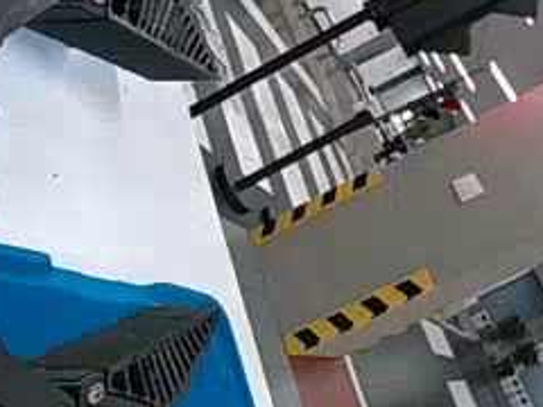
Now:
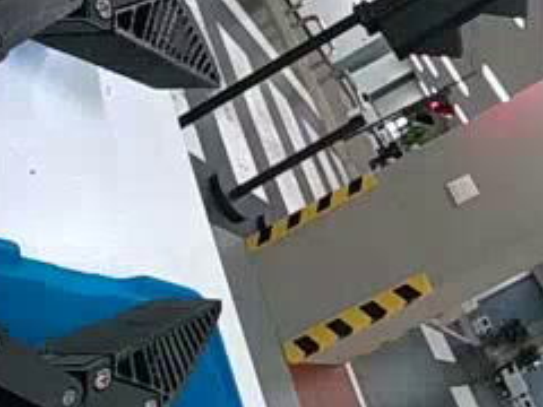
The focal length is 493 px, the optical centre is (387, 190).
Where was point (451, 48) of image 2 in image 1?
[459, 46]
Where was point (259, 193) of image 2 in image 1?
[264, 184]
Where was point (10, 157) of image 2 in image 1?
[33, 160]
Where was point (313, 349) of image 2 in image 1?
[313, 342]
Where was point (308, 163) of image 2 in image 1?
[314, 156]
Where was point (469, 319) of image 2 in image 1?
[468, 314]
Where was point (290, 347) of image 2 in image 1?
[291, 339]
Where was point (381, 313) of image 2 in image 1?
[382, 308]
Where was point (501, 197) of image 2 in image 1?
[506, 196]
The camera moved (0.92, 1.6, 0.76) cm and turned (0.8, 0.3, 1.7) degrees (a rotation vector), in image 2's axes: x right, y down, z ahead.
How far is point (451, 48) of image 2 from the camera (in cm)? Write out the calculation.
Match in image 1: (459, 46)
Lens distortion: small
With the camera's turn undone = (459, 46) rotated by (-0.8, -0.3, -1.7) degrees = (452, 52)
Parallax in y = 52 - 48 = 4 px, too small to triangulate
Estimated depth ≈ 224.8 cm
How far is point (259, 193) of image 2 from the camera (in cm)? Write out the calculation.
Match in image 1: (264, 184)
Lens distortion: small
With the camera's turn undone = (264, 184) rotated by (-0.8, -0.3, -1.7) degrees = (261, 195)
Parallax in x = 261 - 259 = 2 px, too small to triangulate
Estimated depth ≈ 329.6 cm
